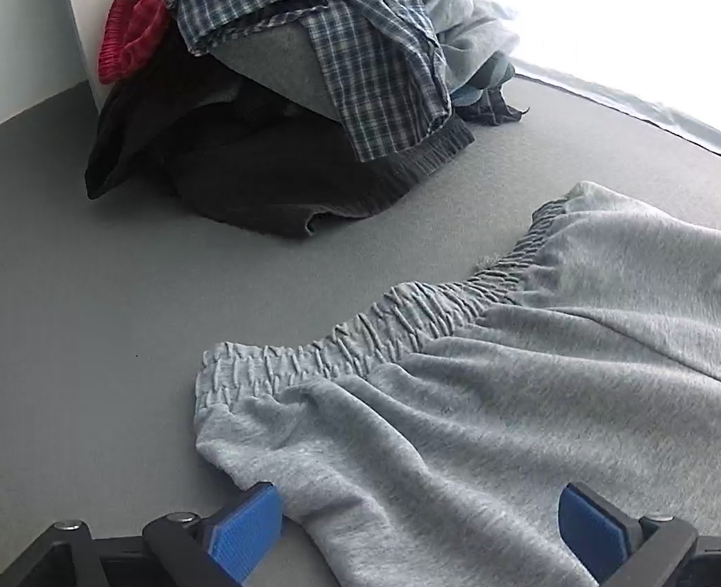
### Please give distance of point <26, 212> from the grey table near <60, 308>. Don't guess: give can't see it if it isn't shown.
Around 20.9 centimetres, point to point.

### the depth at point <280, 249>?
Roughly 38.1 centimetres.

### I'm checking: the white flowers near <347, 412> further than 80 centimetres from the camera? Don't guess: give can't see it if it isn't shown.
can't see it

